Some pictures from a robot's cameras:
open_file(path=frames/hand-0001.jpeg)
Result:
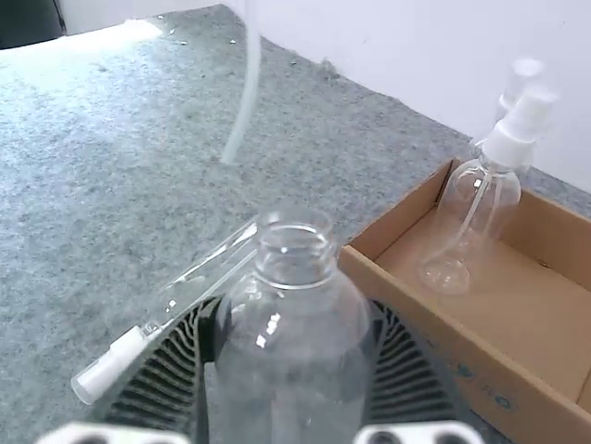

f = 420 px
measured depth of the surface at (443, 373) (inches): 3.6
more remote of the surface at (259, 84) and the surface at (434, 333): surface at (259, 84)
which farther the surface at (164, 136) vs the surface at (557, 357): surface at (164, 136)
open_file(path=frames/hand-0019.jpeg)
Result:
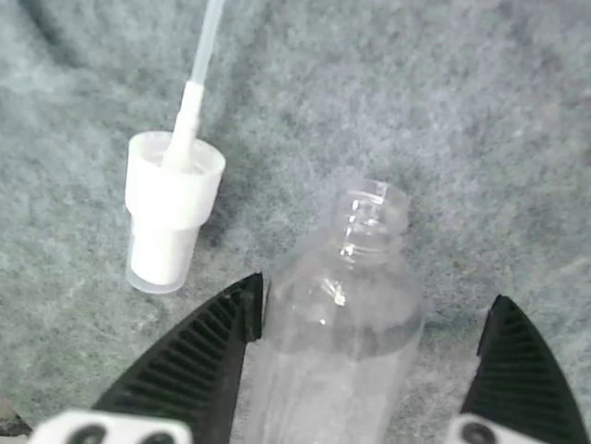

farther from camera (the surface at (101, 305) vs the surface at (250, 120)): surface at (101, 305)
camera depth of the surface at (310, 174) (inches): 4.8
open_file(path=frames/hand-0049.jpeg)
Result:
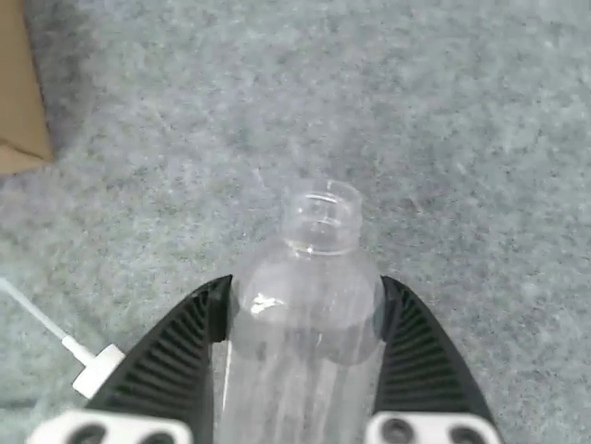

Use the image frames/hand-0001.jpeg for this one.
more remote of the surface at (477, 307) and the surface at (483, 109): surface at (483, 109)
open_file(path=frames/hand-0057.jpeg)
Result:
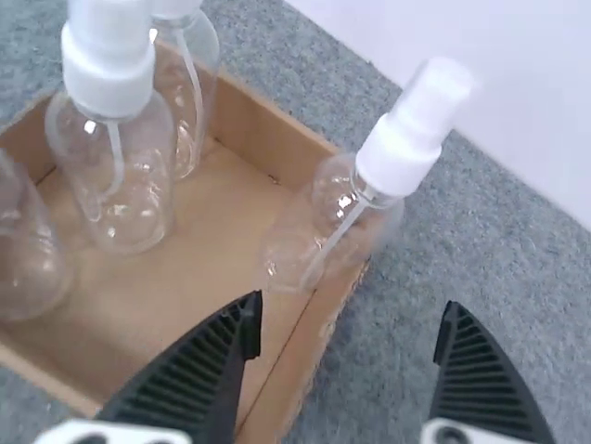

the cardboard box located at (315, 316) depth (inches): 8.2
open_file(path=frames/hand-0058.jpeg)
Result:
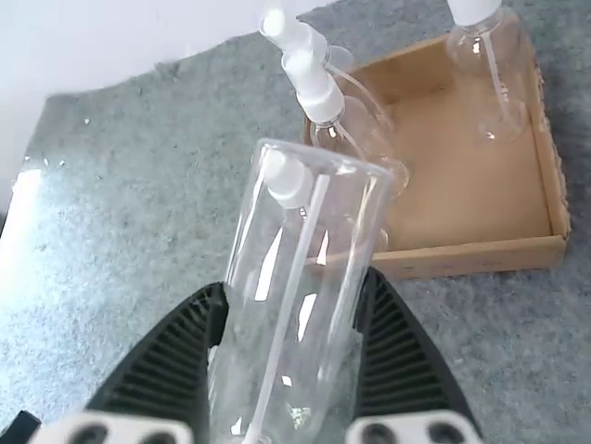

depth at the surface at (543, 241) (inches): 8.5
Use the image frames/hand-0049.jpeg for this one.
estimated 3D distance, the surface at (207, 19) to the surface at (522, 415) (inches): 10.1
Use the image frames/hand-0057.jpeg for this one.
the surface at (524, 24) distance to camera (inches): 10.3
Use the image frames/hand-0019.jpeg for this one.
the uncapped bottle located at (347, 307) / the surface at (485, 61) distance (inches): 3.3
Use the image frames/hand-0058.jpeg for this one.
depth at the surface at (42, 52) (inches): 20.9
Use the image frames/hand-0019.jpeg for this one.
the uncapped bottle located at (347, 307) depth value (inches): 5.5
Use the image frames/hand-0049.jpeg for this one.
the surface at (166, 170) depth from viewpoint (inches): 8.4
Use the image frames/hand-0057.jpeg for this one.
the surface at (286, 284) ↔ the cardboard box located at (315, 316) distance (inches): 1.1
